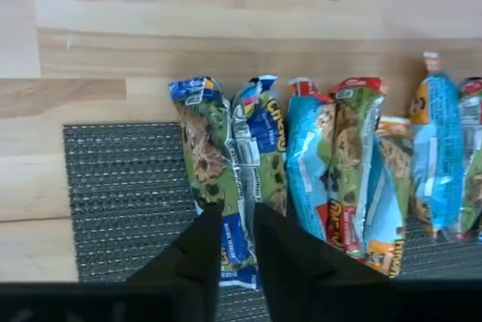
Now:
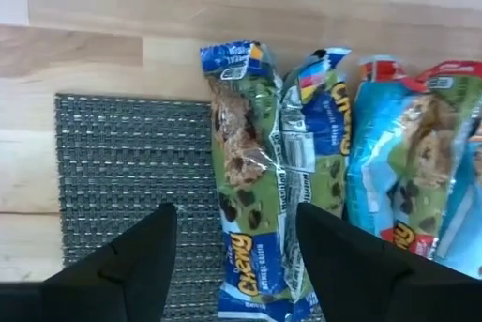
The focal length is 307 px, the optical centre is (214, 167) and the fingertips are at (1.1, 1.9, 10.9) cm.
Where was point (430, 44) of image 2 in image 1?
[339, 66]
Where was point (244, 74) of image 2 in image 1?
[201, 100]
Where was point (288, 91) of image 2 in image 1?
[235, 109]
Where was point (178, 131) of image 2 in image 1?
[157, 146]
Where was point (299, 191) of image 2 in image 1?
[252, 181]
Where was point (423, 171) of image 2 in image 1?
[341, 158]
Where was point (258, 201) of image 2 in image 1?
[221, 191]
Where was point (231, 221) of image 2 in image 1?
[202, 208]
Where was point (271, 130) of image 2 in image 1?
[225, 138]
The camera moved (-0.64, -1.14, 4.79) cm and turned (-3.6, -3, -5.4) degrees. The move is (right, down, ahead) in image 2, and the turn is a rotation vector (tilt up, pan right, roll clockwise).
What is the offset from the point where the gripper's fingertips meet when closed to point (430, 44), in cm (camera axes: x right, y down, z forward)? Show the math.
Match in image 1: (339, 66)
Lens distortion: small
With the camera's turn undone = (339, 66) rotated by (3.6, 3, 5.4) degrees = (372, 55)
Shift in x = 372 − 430 = -58 px
Pixels from centre = 372 − 214 = 158 px
Depth = (focal length × move right − pixels from centre × move ahead) / shift = (307 × (-0.64) − 158 × 4.79) / (-58) = (-196.48 − 756.82) / (-58) = -953.3 / (-58) = 16.4 cm
Right of the camera ≈ 11.8 cm
Down from the camera ≈ -6.6 cm
From the fingertips = (right, down, depth) − fingertips = (11.8, -6.6, 16.4) − (1.1, 1.9, 10.9) = (10.7, -8.5, 5.5) cm
Between the fingers? no
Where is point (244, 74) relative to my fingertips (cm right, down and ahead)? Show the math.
Match in image 1: (201, 100)
Lens distortion: small
With the camera's turn undone = (201, 100) rotated by (3.6, 3, 5.4) degrees = (224, 79)
Shift in x = 224 − 244 = -20 px
Pixels from centre = 224 − 214 = 10 px
Depth = (focal length × move right − pixels from centre × move ahead) / shift = (307 × (-0.64) − 10 × 4.79) / (-20) = (-196.48 − 47.9) / (-20) = -244.38 / (-20) = 12.2 cm
Right of the camera = (x − centre x) × depth / focal length = (244 − 214) × 12.2 / 307 = 1.2 cm
Down from the camera = (y − centre y) × depth / focal length = (74 − 167) × 12.2 / 307 = -3.7 cm
From the fingertips = (right, down, depth) − fingertips = (1.2, -3.7, 12.2) − (1.1, 1.9, 10.9) = (0.1, -5.6, 1.3) cm
Between the fingers? no
